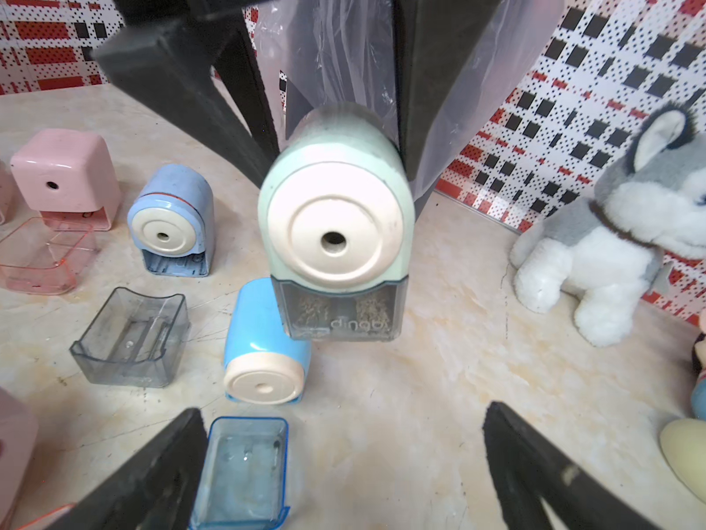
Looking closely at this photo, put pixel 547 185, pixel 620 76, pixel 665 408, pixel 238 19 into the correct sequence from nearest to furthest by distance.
pixel 238 19 < pixel 665 408 < pixel 620 76 < pixel 547 185

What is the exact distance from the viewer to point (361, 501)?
210mm

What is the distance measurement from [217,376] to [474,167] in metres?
0.548

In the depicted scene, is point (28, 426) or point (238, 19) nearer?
point (238, 19)

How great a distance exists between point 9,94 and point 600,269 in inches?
33.65

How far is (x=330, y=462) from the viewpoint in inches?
8.68

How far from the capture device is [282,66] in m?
0.241

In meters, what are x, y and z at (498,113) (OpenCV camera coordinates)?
(0.249, -0.243, 0.515)

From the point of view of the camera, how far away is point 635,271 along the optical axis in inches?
13.61

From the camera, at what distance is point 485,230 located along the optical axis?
0.511 metres

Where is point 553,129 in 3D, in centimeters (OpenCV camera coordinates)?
(32.4, -20.6, 49.1)

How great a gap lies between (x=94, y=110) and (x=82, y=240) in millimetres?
315

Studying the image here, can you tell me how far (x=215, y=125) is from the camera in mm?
92

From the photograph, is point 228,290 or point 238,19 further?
point 228,290

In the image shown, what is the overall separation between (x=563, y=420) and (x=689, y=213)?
21.8 cm

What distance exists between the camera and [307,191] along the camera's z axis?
89mm

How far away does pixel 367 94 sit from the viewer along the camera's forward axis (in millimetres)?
226

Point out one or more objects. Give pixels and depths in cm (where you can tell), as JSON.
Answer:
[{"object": "blue tray", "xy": [242, 471], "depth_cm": 20.1}, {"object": "clear tray", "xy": [344, 311]}, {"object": "grey tray", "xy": [133, 337], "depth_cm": 24.1}, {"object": "blue sharpener", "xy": [266, 353], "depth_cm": 17.6}]
